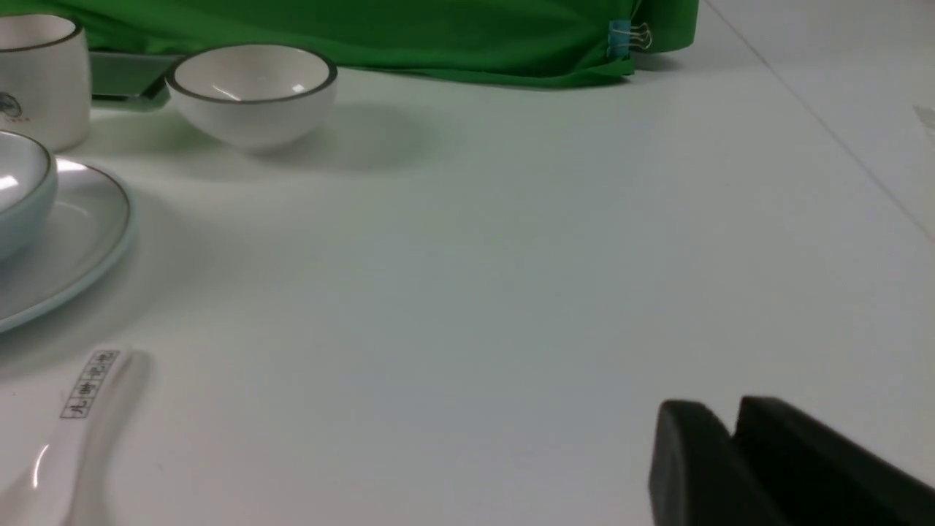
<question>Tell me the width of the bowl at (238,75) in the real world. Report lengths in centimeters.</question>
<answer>10.3 cm.</answer>
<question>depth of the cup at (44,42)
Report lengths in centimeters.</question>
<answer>45.0 cm.</answer>
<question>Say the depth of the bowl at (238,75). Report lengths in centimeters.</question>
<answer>49.5 cm.</answer>
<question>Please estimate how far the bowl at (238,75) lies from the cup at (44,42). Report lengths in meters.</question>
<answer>0.125 m.</answer>
